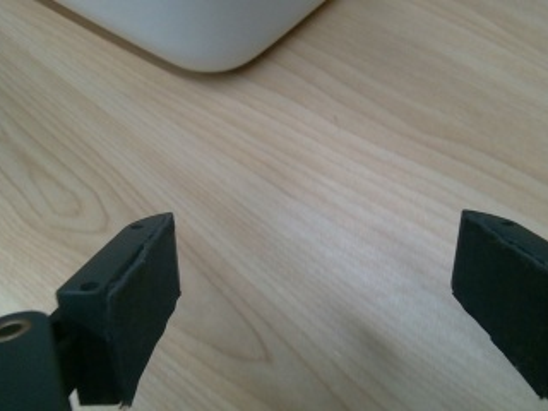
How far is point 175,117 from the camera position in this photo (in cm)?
17.0

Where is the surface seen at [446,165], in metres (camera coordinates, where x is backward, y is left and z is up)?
(-0.160, -0.075, 0.018)

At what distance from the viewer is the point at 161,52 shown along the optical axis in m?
0.17

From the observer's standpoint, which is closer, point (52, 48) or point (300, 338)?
point (300, 338)

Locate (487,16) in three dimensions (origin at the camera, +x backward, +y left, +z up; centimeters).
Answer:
(-22.1, -12.9, 11.5)

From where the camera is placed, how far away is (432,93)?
184 mm

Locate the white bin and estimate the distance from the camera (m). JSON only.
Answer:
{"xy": [204, 28], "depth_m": 0.150}

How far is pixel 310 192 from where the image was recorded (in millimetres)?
151

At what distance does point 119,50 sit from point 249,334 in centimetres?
15.8

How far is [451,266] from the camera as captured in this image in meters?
0.14

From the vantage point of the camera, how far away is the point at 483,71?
0.636 feet

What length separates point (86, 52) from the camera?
191 mm

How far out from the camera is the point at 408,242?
141mm

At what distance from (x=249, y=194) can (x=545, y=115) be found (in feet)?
0.50

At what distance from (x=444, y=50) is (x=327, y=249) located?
0.14 metres

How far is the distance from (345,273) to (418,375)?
4.0 cm

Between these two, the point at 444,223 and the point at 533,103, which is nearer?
the point at 444,223
